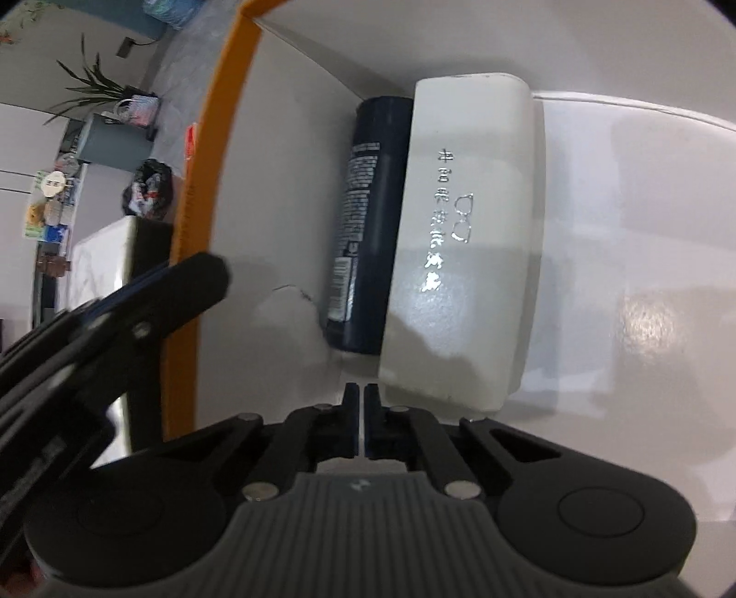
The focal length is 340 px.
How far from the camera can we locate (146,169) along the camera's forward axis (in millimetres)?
797

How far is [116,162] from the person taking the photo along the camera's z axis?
1281 millimetres

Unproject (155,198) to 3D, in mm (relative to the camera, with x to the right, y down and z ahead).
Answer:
(-551, -300, 766)

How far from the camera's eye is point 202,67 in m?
1.171

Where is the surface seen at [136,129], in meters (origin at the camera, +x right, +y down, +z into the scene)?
(-1.156, -0.923, 1.303)

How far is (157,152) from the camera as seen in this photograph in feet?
4.336

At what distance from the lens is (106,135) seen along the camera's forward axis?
3.757 ft

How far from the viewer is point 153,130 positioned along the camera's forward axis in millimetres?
1387

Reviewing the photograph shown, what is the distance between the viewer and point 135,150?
1318mm

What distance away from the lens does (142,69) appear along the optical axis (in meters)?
1.517

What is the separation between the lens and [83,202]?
1.293m
